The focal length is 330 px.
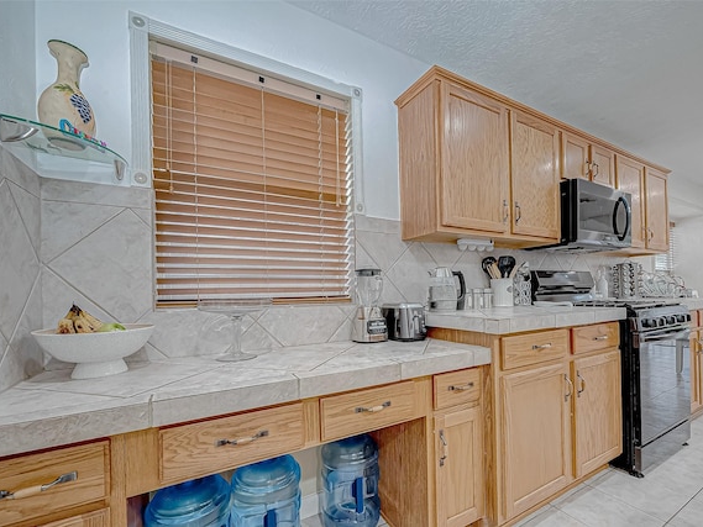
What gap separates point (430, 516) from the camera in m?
1.30

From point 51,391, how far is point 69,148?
2.59ft

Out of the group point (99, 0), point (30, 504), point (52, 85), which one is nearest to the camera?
point (30, 504)

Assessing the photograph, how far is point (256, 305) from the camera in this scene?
1.30 metres

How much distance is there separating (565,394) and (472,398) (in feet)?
2.05

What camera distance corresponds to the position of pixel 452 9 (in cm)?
170

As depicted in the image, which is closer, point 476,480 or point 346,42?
point 476,480

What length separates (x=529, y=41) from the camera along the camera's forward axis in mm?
1915

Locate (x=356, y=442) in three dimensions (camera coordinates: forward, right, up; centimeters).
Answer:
(162, 3, -87)

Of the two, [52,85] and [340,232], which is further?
[340,232]

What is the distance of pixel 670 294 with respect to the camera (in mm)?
3334

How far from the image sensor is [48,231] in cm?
123

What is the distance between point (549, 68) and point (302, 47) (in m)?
1.62

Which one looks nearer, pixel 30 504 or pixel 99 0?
pixel 30 504

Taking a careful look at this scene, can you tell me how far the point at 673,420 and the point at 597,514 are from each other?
40.6 inches

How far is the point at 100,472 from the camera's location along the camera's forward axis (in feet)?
2.69

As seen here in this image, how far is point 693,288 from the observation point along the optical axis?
503cm

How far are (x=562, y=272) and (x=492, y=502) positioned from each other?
1938mm

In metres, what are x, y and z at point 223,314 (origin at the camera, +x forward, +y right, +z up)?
(1.36, -0.52, -0.20)

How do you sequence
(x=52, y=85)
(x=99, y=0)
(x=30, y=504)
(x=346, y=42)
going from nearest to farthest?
(x=30, y=504), (x=52, y=85), (x=99, y=0), (x=346, y=42)

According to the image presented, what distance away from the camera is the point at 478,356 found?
55.8 inches

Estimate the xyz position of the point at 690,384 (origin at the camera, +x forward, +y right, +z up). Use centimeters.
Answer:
(223, 232, -83)

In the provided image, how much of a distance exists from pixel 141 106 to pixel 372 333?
1406 mm
